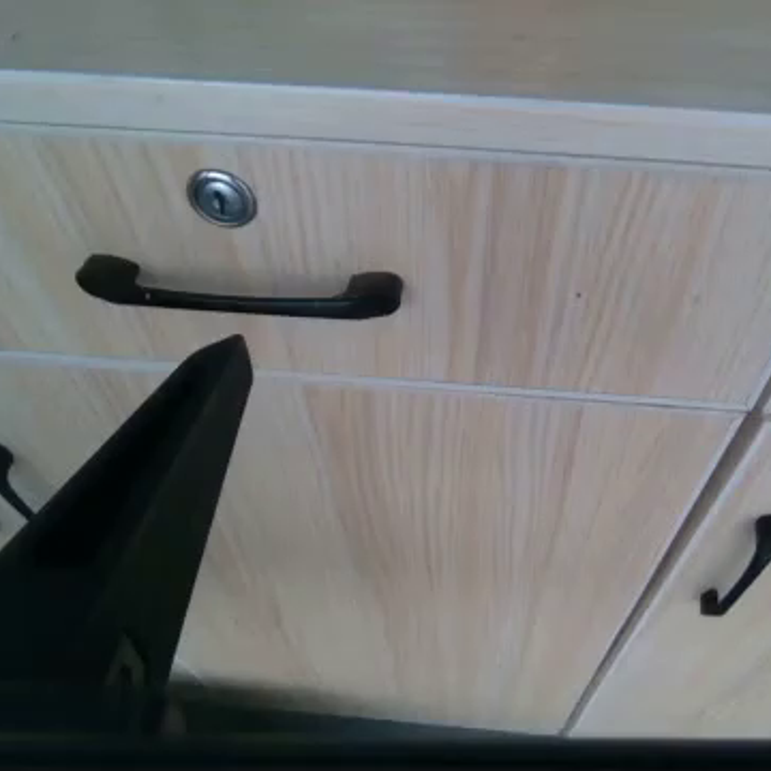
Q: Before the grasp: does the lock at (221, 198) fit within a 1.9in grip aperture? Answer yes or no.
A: yes
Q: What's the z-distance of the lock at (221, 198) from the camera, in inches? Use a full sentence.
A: The estimated depth of the lock at (221, 198) from the camera is 10.8in.
